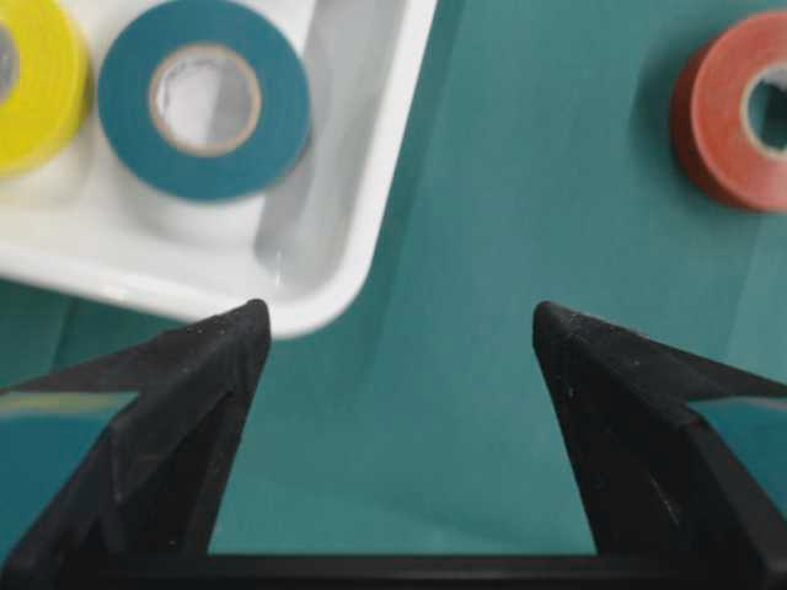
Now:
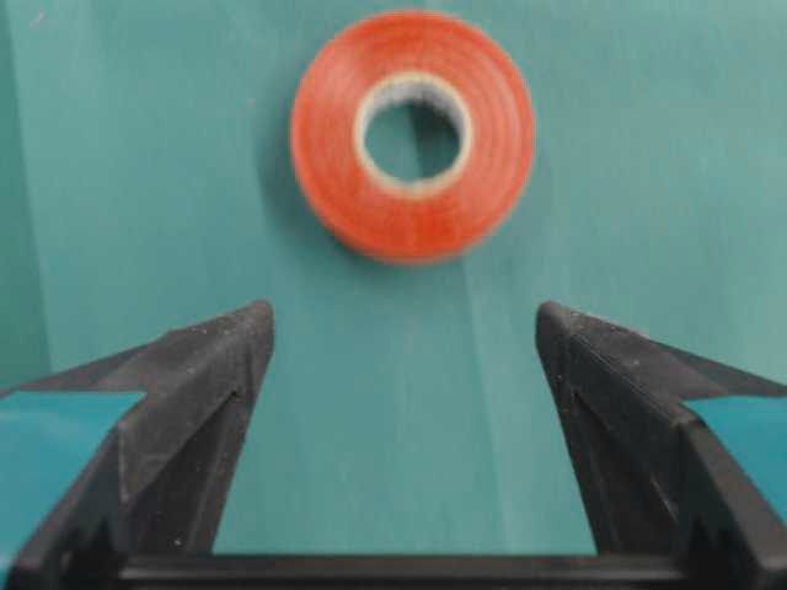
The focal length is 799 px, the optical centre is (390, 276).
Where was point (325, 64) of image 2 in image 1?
[746, 29]
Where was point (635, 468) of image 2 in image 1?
on the gripper
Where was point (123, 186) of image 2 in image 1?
[538, 51]
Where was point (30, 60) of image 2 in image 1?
out of view
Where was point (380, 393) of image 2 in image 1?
[665, 300]
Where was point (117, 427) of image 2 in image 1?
on the gripper
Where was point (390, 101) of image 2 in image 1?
[768, 80]
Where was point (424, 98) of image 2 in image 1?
out of view
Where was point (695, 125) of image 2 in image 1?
out of view
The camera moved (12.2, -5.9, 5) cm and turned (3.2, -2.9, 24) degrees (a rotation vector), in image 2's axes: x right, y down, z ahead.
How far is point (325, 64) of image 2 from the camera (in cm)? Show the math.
Same point in image 1: (746, 29)
Lens distortion: small
With the camera's turn undone = (746, 29) rotated by (-3.2, 2.9, -24) degrees = (663, -59)
Shift in x = 663 - 325 = 338 px
Pixels from centre = 663 - 390 = 273 px
Depth = (focal length · move right - pixels from centre · move ahead) / shift = (799 · 12.2 - 273 · 5) / 338 = (9747.8 - 1365) / 338 = 8382.8 / 338 = 24.8 cm
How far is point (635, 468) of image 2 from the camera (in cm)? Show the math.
Same point in image 1: it moves with the camera, so can't triangulate
Depth ≈ 13.2 cm
